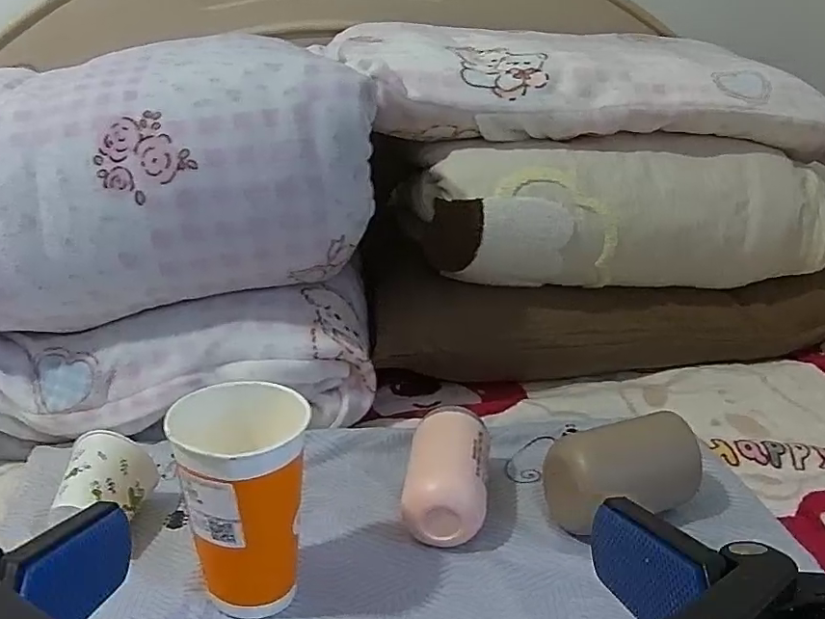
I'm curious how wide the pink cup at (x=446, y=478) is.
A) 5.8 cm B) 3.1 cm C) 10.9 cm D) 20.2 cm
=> A
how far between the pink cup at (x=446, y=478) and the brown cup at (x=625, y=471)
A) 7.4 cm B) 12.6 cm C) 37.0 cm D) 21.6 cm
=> B
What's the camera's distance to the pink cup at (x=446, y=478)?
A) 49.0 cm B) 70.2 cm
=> A
